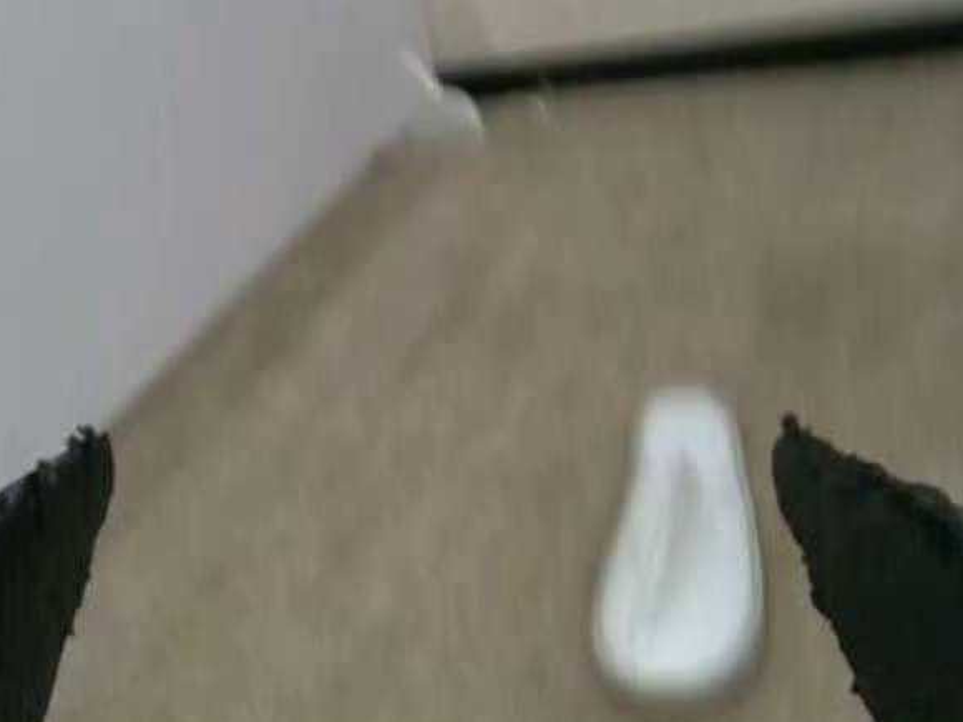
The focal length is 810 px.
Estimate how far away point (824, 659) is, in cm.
52.1
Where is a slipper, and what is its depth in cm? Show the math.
Pixel: (683, 548)
Opposite edges: (610, 546), (759, 546)
Size in pixels = 759 − 610 = 149 px
Real size ≈ 10.2 cm
Depth = focal length × real size ÷ size in pixels = 810 × 10.2 ÷ 149 = 55.4 cm
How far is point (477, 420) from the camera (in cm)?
79.5
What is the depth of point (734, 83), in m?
1.166
